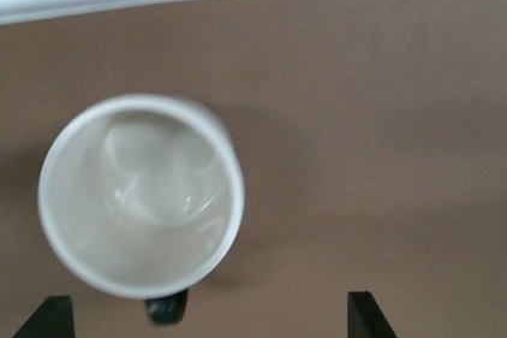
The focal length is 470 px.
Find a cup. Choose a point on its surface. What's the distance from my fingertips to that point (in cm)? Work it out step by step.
Where the fingertips would meet: pixel (212, 300), depth ≈ 16.4 cm
Cup: pixel (139, 189), depth ≈ 29.5 cm
Forward = object depth - fingertip depth = 29.5 - 16.4 = 13.1 cm
Right of the fingertips ≈ -5.5 cm
Down from the fingertips ≈ -2.2 cm
Straight-line distance = √(forward² + right² + down²) = √(13.1² + (-5.5)² + (-2.2)²) = 14.4 cm
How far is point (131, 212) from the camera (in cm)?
29.4
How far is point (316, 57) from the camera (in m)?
0.290
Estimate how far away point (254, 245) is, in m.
0.305
